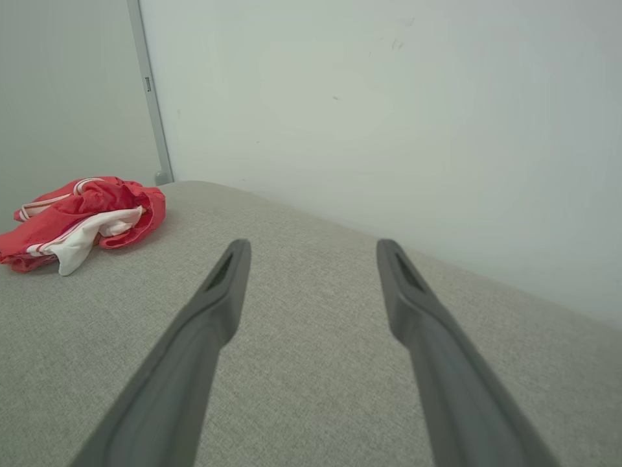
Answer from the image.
Where in the image do you see the garment, and how far from the camera (in cm)? If it isn't there, say "unknown".
column 78, row 224, 40cm

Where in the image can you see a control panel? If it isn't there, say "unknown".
unknown

How far from the camera would you say the spot at column 36, row 25 is, in cm? Round it.
65cm.

Give me the range from the camera to the spot at column 209, row 116. (in cm) Round it.
81cm.

